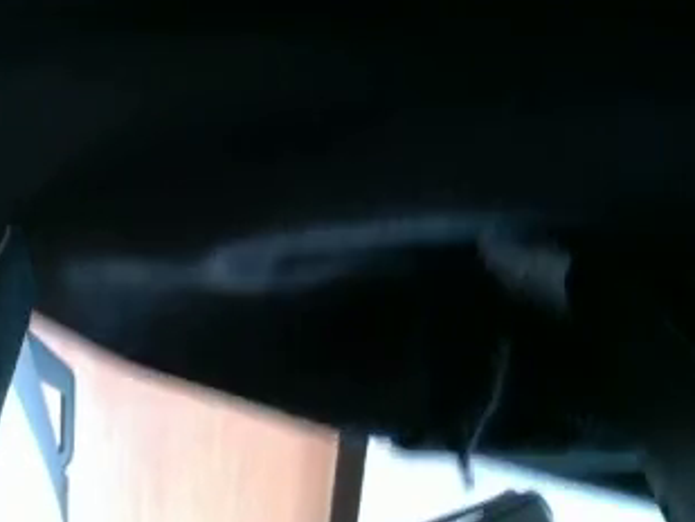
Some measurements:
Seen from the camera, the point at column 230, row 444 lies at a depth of 1.59 m.
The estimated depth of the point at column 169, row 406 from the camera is 1.44 m.
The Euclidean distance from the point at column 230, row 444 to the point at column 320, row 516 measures 0.41 m.
